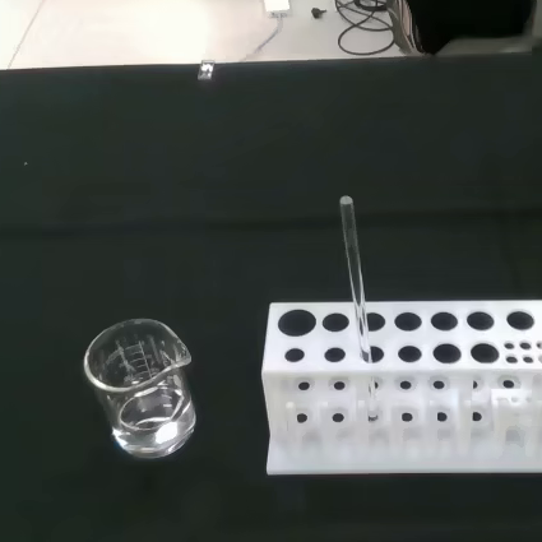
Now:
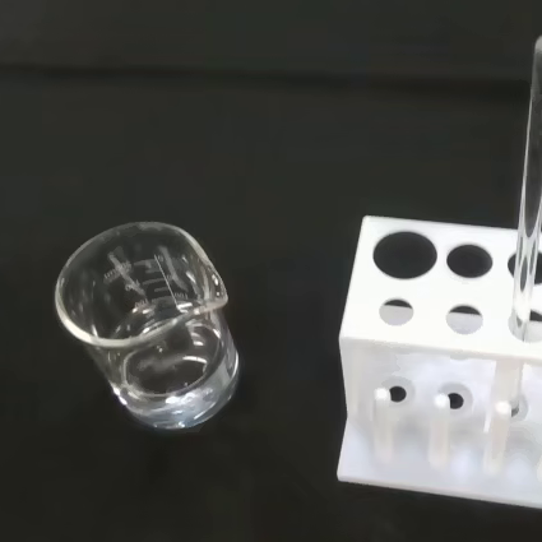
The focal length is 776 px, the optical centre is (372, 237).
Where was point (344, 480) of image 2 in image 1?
[272, 473]
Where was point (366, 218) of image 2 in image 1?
[272, 304]
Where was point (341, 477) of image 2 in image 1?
[269, 472]
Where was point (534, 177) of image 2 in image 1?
[353, 263]
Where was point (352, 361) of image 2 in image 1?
[270, 389]
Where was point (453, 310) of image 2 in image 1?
[328, 351]
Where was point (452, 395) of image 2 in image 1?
[336, 416]
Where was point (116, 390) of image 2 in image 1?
[117, 433]
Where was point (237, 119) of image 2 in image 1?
[176, 256]
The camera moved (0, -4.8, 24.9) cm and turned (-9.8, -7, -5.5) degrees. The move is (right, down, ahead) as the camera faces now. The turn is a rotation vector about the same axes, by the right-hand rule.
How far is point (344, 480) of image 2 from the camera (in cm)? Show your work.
In image 1: (272, 473)
Lens distortion: small
Without the rotation = (272, 473) rotated by (9.8, 7, 5.5) degrees = (354, 327)
Shift in y = 327 − 480 = -153 px
Pixels from centre = 327 − 237 = 90 px
Depth = (focal length × move down − pixels from centre × move ahead) ÷ shift = (776 × (-4.8) − 90 × 24.9) ÷ (-153) = (-3724.8 − 2241) ÷ (-153) = -5965.8 ÷ (-153) = 39.0 cm
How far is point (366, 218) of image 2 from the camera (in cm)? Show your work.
In image 1: (272, 304)
Lens distortion: small
Without the rotation = (272, 304) rotated by (9.8, 7, 5.5) degrees = (368, 166)
Shift in y = 166 − 218 = -52 px
Pixels from centre = 166 − 237 = -71 px
Depth = (focal length × move down − pixels from centre × move ahead) ÷ shift = (776 × (-4.8) − (-71) × 24.9) ÷ (-52) = (-3724.8 − (-1767.9)) ÷ (-52) = -1956.9 ÷ (-52) = 37.6 cm
